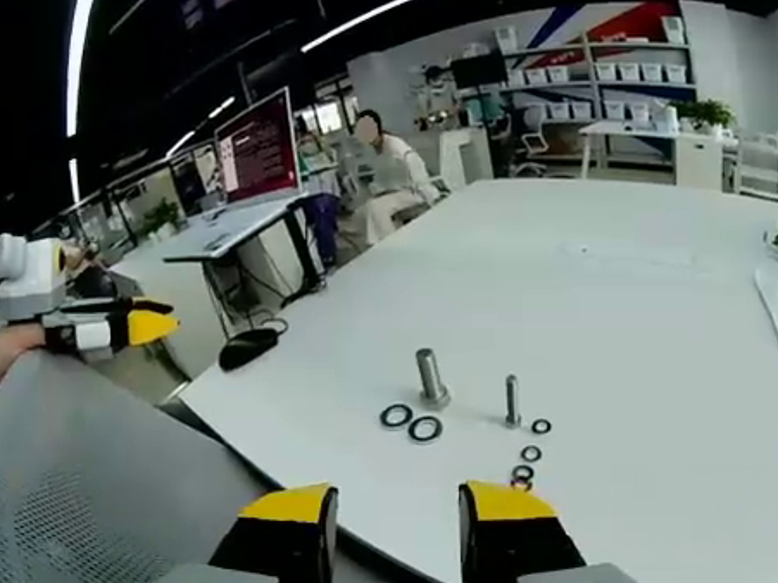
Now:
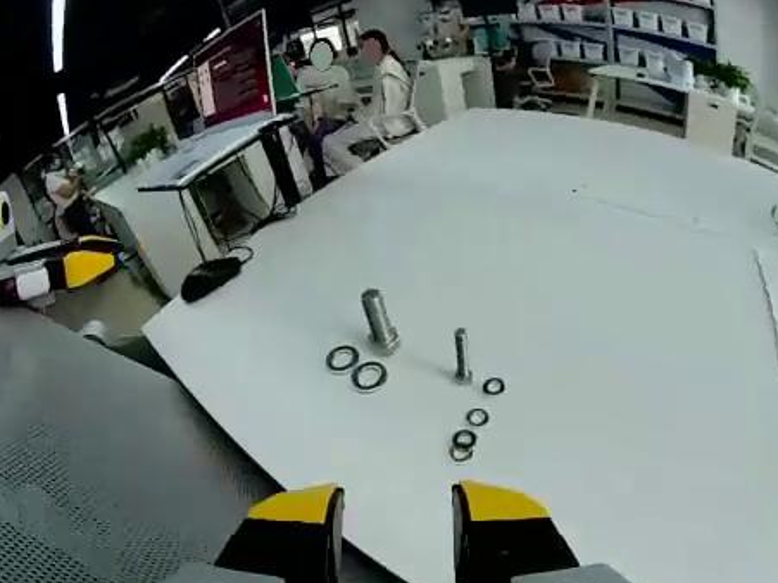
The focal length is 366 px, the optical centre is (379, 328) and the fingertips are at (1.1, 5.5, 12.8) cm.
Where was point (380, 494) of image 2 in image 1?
[448, 531]
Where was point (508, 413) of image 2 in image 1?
[559, 450]
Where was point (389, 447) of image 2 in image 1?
[451, 489]
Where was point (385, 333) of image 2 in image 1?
[436, 390]
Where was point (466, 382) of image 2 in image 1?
[516, 425]
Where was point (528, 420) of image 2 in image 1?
[578, 455]
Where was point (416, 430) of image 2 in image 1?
[474, 472]
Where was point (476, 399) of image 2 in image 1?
[528, 438]
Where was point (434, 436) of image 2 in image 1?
[492, 475]
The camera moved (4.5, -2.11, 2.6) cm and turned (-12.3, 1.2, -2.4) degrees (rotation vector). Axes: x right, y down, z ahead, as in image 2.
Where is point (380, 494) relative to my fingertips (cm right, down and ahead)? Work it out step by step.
Same point in image 1: (448, 531)
Lens distortion: too large to triangulate
Estimated depth ≈ 26.0 cm
Right of the camera ≈ 0.1 cm
Down from the camera ≈ 12.7 cm
Offset = (right, down, depth) − fingertips = (0.1, 12.7, 26.0) − (1.1, 5.5, 12.8) = (-1.0, 7.2, 13.2) cm
Between the fingers? no
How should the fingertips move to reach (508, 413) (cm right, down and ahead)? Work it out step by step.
Same point in image 1: (559, 450)
Lens distortion: too large to triangulate
Estimated depth ≈ 28.5 cm
Right of the camera ≈ 10.7 cm
Down from the camera ≈ 7.0 cm
Offset = (right, down, depth) − fingertips = (10.7, 7.0, 28.5) − (1.1, 5.5, 12.8) = (9.6, 1.5, 15.7) cm
Between the fingers? no
